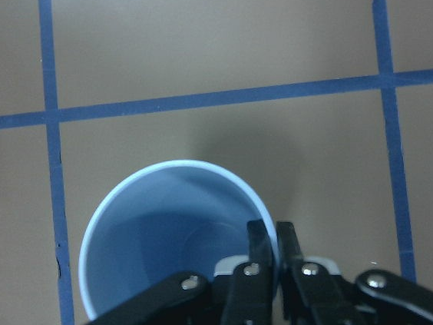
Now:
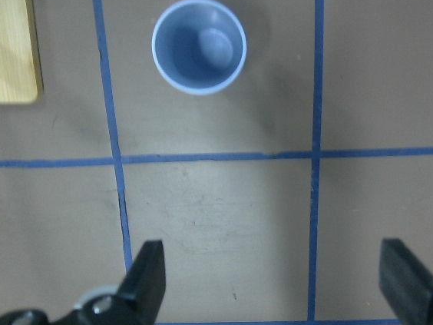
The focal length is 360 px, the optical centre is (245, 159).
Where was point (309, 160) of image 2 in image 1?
out of view
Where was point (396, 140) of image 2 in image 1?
out of view
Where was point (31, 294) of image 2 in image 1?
out of view
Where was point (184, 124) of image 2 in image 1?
out of view
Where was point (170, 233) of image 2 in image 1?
out of view
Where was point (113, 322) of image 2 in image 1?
on the gripper
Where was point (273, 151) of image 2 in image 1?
out of view
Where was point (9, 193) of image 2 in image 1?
out of view
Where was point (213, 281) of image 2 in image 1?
out of view
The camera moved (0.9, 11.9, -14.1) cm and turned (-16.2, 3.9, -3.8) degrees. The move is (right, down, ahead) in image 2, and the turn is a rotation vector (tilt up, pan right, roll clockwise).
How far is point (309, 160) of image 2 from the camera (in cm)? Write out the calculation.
Match in image 1: out of view, so can't triangulate
Estimated depth ≈ 43.1 cm
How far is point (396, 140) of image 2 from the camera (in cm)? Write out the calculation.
Match in image 1: out of view, so can't triangulate
Estimated depth ≈ 42.4 cm
